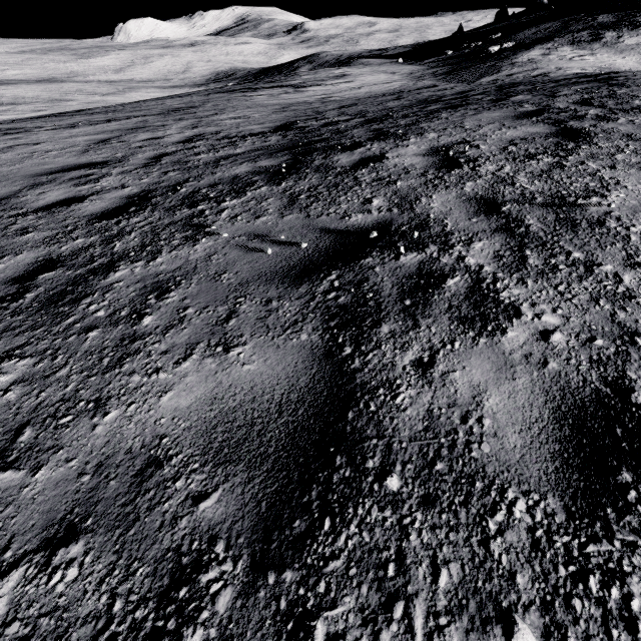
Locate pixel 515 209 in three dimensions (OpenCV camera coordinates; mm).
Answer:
(1736, -986, 2855)

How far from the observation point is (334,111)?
31.6ft

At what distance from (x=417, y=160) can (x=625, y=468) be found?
3.96 meters

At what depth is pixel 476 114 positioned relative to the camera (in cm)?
626

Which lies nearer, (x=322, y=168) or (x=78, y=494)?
(x=78, y=494)

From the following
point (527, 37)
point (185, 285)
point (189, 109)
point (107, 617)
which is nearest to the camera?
point (107, 617)

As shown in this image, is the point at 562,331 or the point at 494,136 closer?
the point at 562,331

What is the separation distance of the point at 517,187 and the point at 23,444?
4.26m

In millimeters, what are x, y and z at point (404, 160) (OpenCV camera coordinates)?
(1098, -2097, 4207)

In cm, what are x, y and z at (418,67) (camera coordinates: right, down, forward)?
(763, -1976, 2505)

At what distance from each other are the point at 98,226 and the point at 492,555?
4.37m

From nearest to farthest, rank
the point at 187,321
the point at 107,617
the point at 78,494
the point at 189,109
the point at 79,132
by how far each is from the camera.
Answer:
1. the point at 107,617
2. the point at 78,494
3. the point at 187,321
4. the point at 79,132
5. the point at 189,109

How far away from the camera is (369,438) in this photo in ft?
4.52

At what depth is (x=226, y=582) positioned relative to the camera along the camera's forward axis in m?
1.05

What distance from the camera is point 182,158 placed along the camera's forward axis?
5809mm

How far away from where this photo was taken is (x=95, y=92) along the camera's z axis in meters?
55.1

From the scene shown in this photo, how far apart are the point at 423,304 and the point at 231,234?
1.96 metres

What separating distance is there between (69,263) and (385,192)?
316cm

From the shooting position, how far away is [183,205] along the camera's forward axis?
3.85 metres

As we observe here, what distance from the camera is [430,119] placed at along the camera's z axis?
6414 mm

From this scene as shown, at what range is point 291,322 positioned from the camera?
6.56ft

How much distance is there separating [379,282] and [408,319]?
16.4 inches

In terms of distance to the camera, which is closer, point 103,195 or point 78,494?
point 78,494
